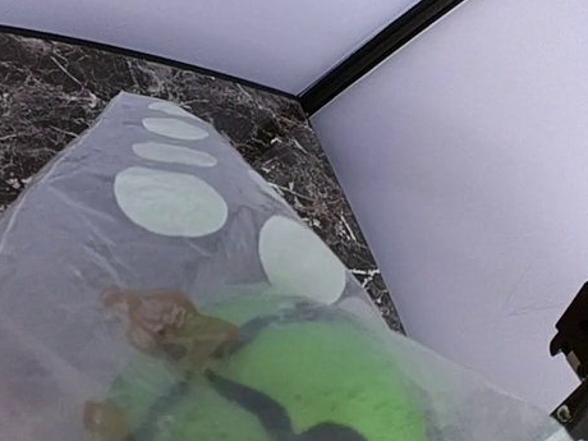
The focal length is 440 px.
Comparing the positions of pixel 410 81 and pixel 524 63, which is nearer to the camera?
pixel 524 63

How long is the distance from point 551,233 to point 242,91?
467mm

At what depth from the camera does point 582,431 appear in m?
0.085

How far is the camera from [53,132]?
0.322m

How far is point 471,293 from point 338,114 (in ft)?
1.204

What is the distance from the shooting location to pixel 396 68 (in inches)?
26.55

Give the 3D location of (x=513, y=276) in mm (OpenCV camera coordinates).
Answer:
(313, 76, 570)

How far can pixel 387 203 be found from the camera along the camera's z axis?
69.1cm

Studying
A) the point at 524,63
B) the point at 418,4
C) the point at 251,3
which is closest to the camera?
the point at 251,3

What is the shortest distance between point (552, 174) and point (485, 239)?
137 millimetres

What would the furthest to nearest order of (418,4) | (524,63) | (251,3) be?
(418,4) > (524,63) > (251,3)

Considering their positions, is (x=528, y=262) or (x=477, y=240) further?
(x=477, y=240)

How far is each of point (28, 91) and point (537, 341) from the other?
0.680 m

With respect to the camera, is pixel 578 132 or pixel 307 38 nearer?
pixel 578 132

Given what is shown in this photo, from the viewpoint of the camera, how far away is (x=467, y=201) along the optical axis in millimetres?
613

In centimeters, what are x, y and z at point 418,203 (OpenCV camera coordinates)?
(19.2, -2.6, 66.0)

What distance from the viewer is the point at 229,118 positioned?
1.709 ft

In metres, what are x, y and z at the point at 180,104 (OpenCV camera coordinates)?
(-0.124, -0.130, 0.466)

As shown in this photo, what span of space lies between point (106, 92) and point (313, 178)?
0.303m

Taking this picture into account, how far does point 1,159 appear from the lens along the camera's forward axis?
275 mm

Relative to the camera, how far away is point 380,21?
628 millimetres

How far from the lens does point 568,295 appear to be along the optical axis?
52.0 centimetres

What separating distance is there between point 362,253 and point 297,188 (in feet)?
0.437
